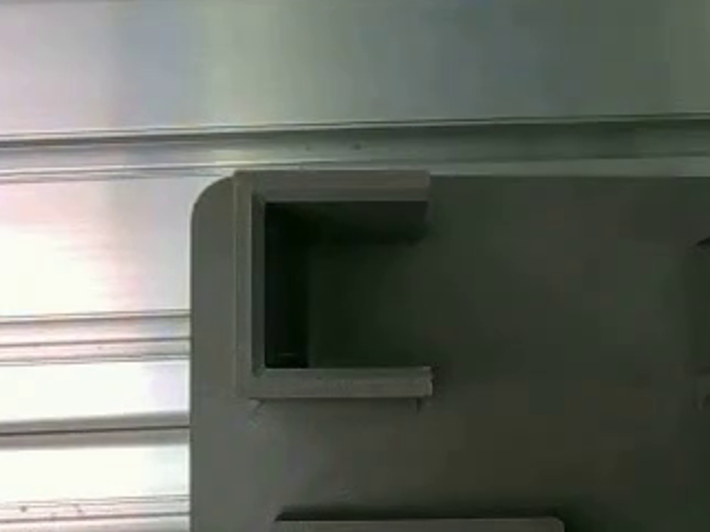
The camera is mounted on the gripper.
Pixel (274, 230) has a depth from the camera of 15.8 centimetres.
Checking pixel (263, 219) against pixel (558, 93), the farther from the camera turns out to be pixel (558, 93).
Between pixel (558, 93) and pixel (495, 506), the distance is 9.2 centimetres.
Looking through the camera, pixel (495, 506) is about 17.8 centimetres away.
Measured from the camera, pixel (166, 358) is 18.9 centimetres away.
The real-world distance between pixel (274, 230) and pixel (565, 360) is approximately 6.9 centimetres.
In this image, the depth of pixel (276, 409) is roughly 18.2 centimetres.
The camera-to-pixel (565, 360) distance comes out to 18.2 centimetres.
